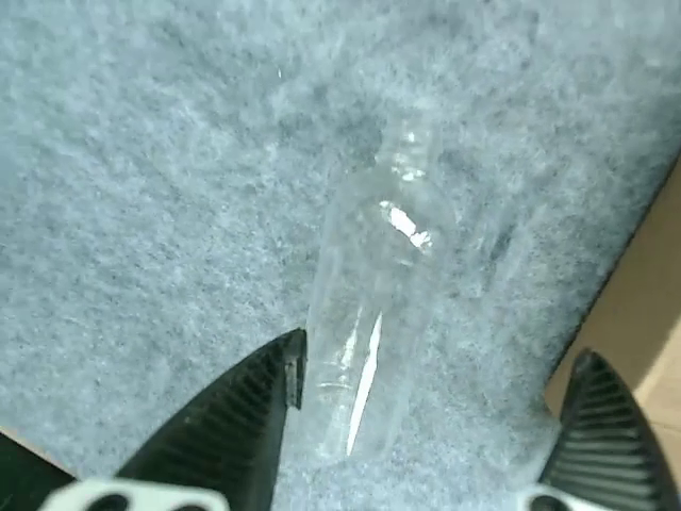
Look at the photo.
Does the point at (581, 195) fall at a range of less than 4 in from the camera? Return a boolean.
false
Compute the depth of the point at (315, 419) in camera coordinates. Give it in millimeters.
The point at (315, 419) sits about 207 mm away.
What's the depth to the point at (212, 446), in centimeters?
I'd estimate 8.7 cm.
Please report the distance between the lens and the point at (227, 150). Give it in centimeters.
Estimated at 16.6 cm.
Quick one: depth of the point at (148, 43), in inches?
Looks like 6.0 in.
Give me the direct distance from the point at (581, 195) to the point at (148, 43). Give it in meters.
0.154 m
